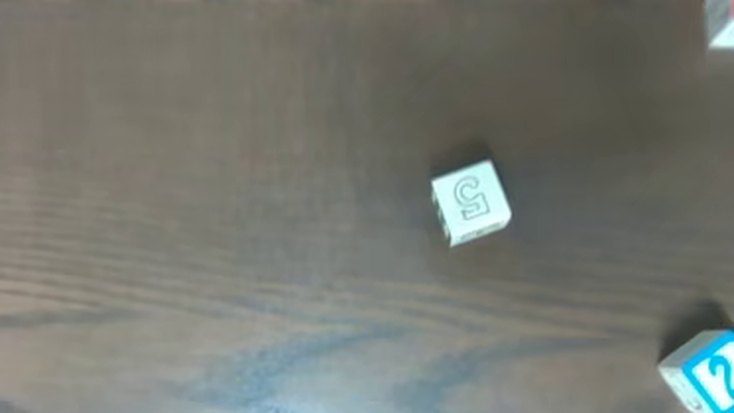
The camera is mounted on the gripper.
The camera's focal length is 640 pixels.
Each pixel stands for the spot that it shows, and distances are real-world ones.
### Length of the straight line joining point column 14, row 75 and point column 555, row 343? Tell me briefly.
Estimated: 0.34 metres.

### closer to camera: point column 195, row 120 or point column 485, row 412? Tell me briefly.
Point column 485, row 412.

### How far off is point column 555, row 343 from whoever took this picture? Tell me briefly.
About 0.32 metres from the camera.

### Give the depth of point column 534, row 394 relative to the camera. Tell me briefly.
Its depth is about 0.31 metres.

